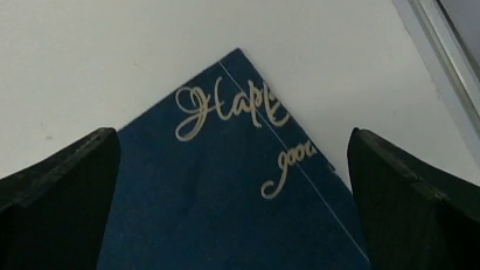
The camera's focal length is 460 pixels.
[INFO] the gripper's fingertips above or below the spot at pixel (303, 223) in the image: above
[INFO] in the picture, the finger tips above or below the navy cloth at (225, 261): above
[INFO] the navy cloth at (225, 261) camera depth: 11.9 in
